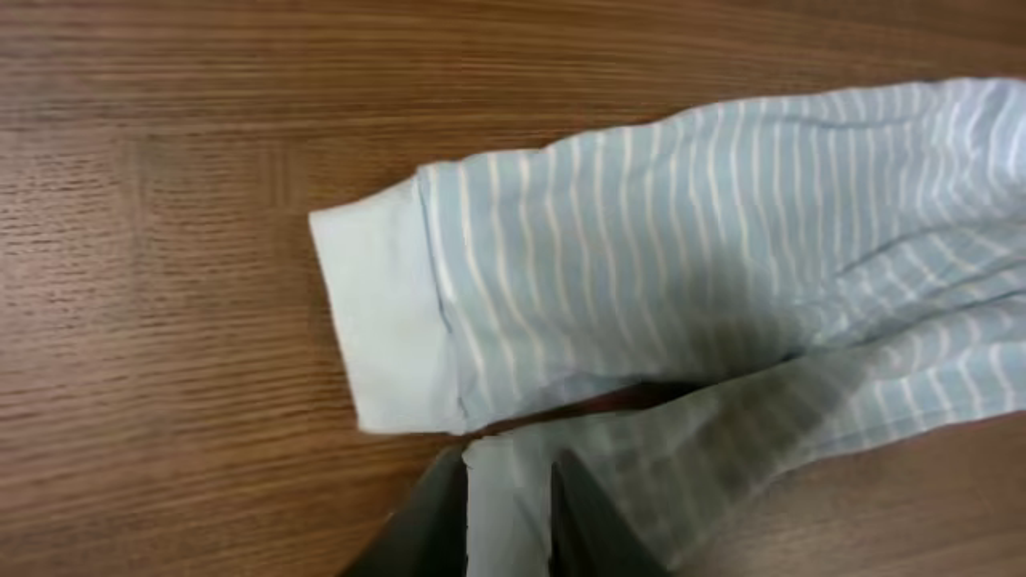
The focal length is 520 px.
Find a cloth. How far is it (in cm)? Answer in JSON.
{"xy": [760, 246], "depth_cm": 19.5}
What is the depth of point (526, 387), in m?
0.166
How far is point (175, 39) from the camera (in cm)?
13.9
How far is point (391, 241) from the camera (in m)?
0.155
